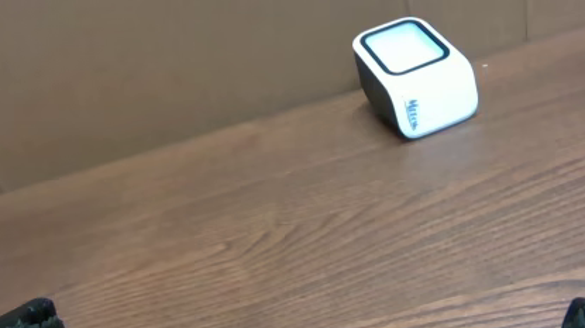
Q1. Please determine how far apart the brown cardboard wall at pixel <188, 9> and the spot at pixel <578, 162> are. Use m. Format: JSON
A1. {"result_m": 0.456}

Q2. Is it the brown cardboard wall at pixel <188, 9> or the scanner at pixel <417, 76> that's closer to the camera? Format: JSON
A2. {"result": "scanner"}

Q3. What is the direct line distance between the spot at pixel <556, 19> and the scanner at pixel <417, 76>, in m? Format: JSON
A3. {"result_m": 0.278}

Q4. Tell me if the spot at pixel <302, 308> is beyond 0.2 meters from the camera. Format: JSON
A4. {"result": true}

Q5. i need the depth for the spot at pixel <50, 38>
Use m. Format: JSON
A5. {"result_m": 0.582}

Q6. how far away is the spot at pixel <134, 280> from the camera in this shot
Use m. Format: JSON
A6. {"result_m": 0.399}

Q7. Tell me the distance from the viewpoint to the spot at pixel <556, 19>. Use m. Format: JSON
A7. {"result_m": 0.592}

